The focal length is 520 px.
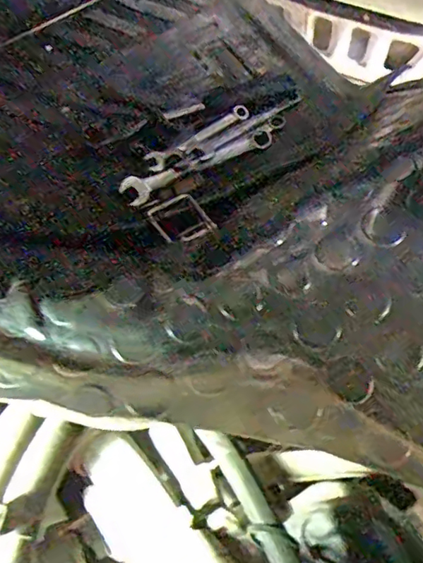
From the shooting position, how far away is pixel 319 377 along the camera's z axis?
240mm

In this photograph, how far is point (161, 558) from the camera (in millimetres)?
376

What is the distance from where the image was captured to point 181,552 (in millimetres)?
375

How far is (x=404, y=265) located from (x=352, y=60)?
72.2cm

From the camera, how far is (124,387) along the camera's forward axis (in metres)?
0.237

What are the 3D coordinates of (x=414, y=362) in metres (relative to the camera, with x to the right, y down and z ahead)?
(0.093, 0.037, 0.240)

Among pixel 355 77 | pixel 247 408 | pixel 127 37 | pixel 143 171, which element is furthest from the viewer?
pixel 355 77

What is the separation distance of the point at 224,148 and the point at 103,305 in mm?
321

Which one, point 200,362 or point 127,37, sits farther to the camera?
point 127,37

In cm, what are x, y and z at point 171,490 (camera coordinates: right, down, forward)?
(-2.8, 14.9, 39.6)

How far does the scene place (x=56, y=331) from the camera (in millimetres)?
251

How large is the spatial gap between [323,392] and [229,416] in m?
0.043

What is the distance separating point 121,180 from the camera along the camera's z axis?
0.494 m

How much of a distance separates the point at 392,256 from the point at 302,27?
706 mm

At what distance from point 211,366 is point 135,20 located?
456mm

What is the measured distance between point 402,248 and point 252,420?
110 mm

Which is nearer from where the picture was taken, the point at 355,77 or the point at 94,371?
the point at 94,371

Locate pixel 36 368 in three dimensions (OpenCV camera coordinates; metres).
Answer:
(-0.078, 0.038, 0.242)

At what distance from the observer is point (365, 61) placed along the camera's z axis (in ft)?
2.787

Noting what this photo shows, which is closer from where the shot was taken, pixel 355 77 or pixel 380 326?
pixel 380 326

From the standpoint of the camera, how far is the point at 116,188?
492 mm

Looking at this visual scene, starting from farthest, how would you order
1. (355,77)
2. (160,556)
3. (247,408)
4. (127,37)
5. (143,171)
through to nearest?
(355,77) > (127,37) > (143,171) > (160,556) > (247,408)

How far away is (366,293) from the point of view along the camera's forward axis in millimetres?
251
